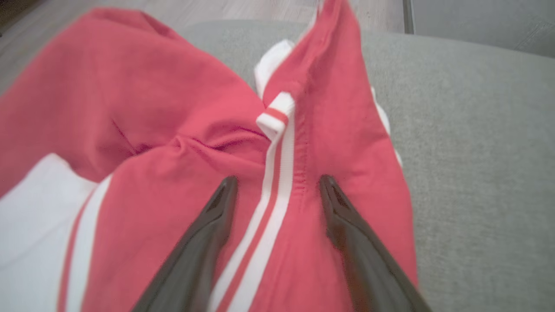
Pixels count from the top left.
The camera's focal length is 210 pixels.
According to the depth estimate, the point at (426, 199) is 117 mm from the camera.
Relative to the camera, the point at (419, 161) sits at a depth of 129 mm.
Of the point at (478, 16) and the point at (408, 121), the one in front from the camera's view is the point at (408, 121).
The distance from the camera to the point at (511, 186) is 117 mm.
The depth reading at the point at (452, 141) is 135 mm.
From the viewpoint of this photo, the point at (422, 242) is 106 mm away.
